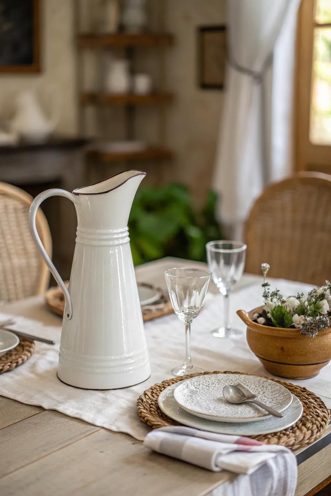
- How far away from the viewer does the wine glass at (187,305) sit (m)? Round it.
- From where the picture was taken, the wine glass at (187,305) is about 1.8 meters away.
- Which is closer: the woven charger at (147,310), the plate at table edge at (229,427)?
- Checking the woven charger at (147,310) against the plate at table edge at (229,427), the one with less depth is the plate at table edge.
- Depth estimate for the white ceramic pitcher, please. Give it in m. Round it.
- The camera is separated from the white ceramic pitcher by 1.8 meters.
